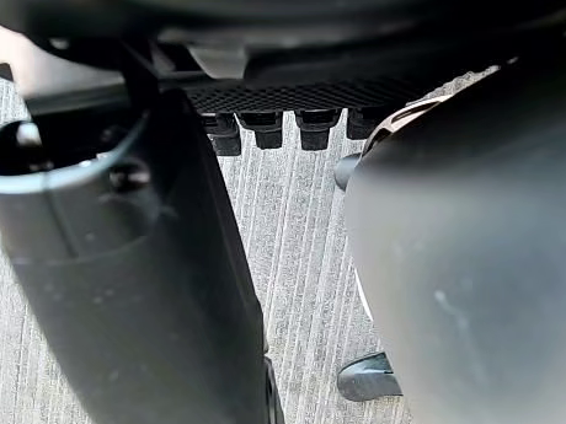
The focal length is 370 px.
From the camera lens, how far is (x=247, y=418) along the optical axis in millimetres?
73

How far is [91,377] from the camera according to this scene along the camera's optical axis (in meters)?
0.06

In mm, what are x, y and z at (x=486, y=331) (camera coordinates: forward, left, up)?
(80, -44, -26)

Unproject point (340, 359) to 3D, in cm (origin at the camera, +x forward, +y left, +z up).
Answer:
(64.2, -10.0, -25.9)

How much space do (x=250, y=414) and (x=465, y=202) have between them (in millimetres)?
66

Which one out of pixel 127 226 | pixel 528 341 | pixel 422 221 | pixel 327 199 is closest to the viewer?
pixel 127 226

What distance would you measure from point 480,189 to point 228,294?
0.195 ft

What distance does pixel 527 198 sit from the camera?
0.244 feet

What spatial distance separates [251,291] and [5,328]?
918 millimetres

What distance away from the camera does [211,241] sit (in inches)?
2.51

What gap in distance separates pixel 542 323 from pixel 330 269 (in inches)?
22.48

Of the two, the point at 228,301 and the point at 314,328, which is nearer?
the point at 228,301

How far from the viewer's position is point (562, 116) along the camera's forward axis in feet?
0.24

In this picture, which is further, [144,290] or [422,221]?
[422,221]

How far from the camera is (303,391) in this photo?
0.66 metres

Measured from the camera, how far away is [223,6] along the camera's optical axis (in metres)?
0.05

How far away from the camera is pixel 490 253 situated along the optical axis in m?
0.08

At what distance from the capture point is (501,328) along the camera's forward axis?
77mm

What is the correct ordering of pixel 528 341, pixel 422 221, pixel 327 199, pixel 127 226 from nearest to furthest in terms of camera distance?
pixel 127 226 < pixel 528 341 < pixel 422 221 < pixel 327 199

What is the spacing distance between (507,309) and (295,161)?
0.57m

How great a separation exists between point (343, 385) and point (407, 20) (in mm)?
673

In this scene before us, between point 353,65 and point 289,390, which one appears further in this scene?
point 289,390

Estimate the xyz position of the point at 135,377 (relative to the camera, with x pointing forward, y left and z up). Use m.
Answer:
(0.061, 0.024, -0.028)
